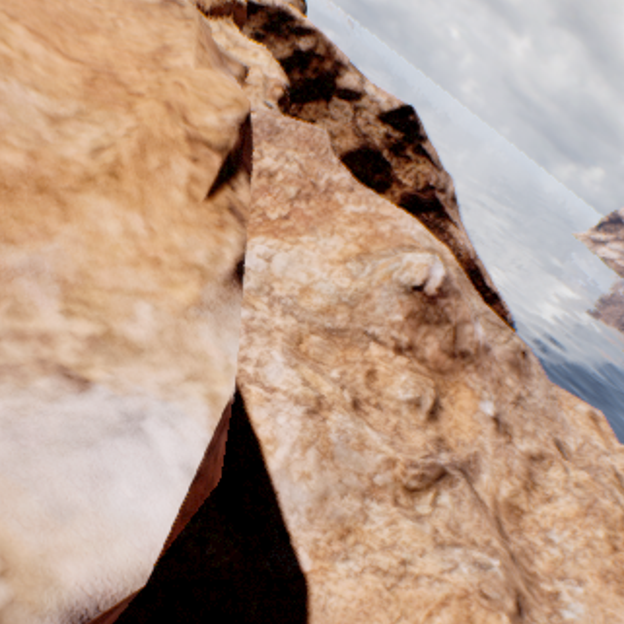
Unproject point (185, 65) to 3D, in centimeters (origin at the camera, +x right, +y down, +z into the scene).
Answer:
(-154, -285, 761)

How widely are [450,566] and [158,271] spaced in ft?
42.8

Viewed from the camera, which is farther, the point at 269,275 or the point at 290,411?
the point at 269,275

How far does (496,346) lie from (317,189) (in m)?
9.34

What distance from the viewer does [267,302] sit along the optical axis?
22018mm

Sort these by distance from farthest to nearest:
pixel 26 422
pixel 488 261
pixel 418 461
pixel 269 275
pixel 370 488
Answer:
pixel 488 261
pixel 269 275
pixel 418 461
pixel 370 488
pixel 26 422

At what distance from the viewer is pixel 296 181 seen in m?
26.6

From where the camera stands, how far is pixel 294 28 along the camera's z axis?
51.4m

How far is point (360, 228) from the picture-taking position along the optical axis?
1035 inches

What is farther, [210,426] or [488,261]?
[488,261]

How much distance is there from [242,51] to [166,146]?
36.2m

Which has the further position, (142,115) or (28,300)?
(142,115)

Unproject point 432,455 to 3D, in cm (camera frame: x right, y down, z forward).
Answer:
(344, 435, 1893)

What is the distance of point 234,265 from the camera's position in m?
5.84

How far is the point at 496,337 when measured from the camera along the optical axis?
25372mm

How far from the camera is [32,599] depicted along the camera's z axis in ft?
8.25

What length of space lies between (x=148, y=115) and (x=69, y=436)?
13.6 feet

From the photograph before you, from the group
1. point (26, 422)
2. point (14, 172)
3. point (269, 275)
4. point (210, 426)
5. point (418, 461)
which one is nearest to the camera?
point (26, 422)

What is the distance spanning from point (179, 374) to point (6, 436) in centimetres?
150

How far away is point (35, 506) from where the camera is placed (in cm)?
287

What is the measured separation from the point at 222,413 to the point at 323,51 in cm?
5184

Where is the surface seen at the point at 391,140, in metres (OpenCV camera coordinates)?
(5.77, -13.18, 53.90)

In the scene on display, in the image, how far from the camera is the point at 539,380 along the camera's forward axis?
26.4 m
